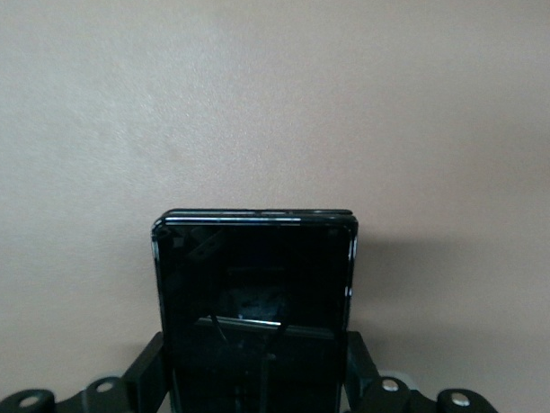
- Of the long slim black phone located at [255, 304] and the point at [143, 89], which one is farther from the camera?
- the point at [143, 89]
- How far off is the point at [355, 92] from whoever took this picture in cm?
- 16.6 centimetres
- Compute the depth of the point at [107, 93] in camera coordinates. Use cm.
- 15.7 centimetres
